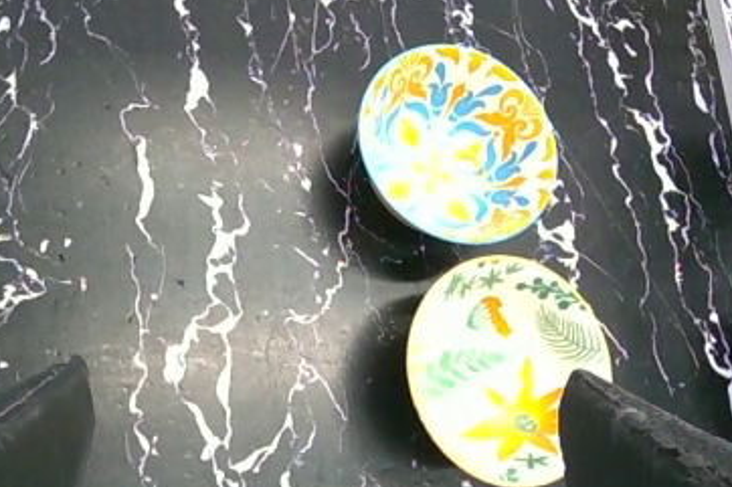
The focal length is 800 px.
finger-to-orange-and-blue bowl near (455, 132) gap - 14.5 in
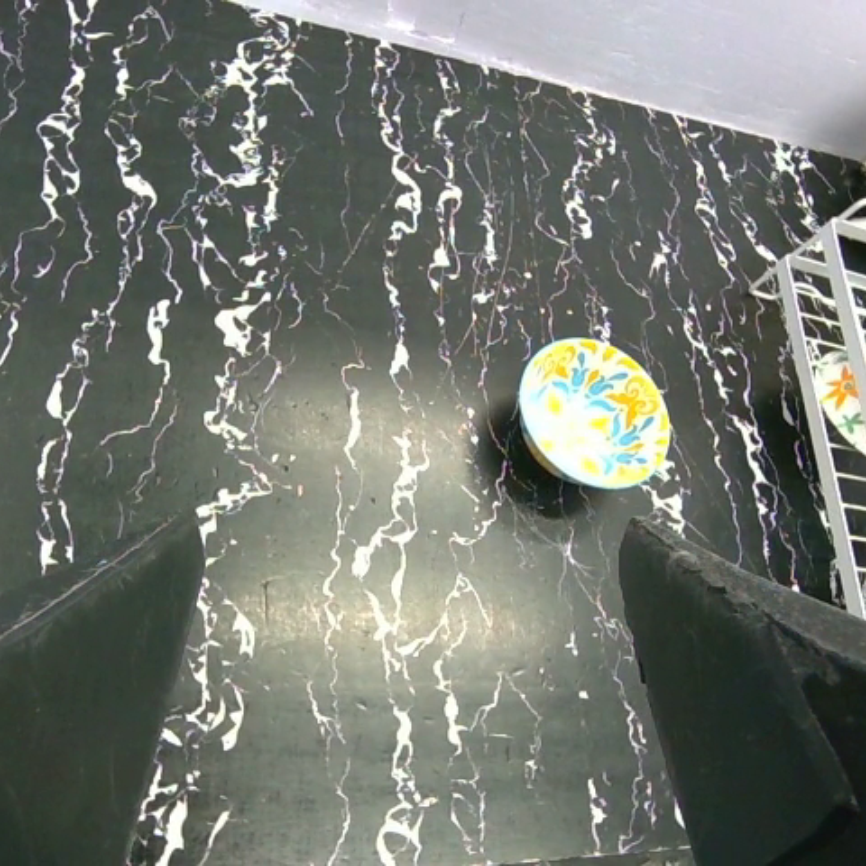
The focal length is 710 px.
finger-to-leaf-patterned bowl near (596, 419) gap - 17.2 in
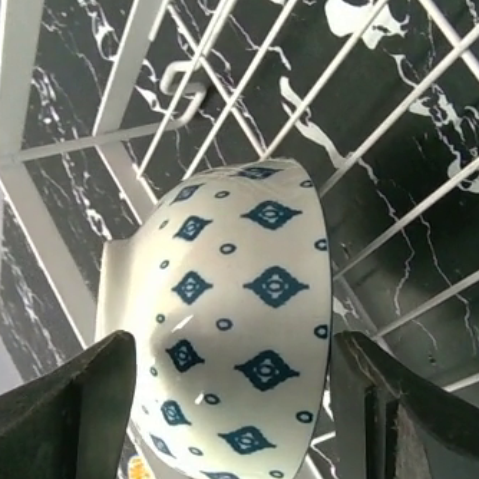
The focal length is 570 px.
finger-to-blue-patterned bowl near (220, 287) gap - 0.6 in
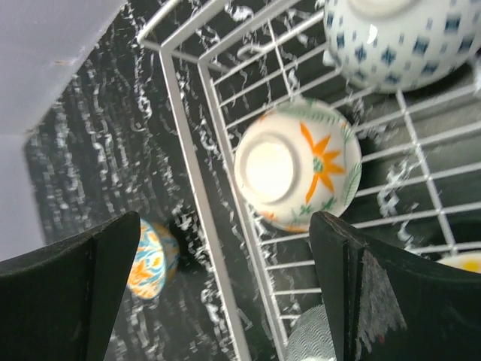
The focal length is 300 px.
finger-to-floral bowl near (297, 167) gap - 3.7 in
